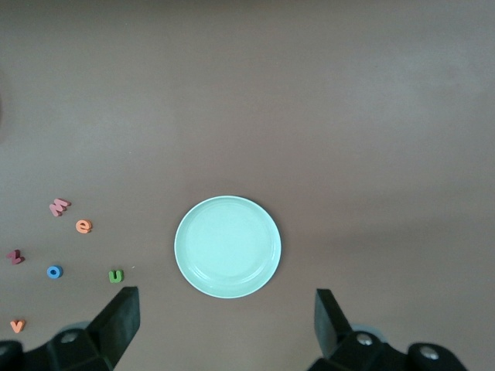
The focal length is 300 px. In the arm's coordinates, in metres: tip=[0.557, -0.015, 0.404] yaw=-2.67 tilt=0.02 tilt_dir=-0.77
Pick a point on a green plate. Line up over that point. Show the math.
Green plate: at (227, 246)
Spot straight below the gripper: (242, 198)
Gap right in the picture ≈ -0.032 m
Gap up in the picture ≈ -0.094 m
Picture right, in the arm's axes = (cos(yaw), sin(yaw)) = (cos(-2.67), sin(-2.67)) = (-0.891, -0.454)
Picture up, in the arm's axes = (-sin(yaw), cos(yaw)) = (0.454, -0.891)
Move = gap right × picture right + gap up × picture up = -0.032 × (-0.891, -0.454) + (-0.094) × (0.454, -0.891) = (-0.014, 0.098) m
Goal = tip + move = (0.557, -0.015) + (-0.014, 0.098) = (0.543, 0.083) m
Distance to move = √((-0.014)² + 0.098²) = 0.099 m
Lined up before the move (within 0.02 m)? 0.099 ≥ 0.02, so no
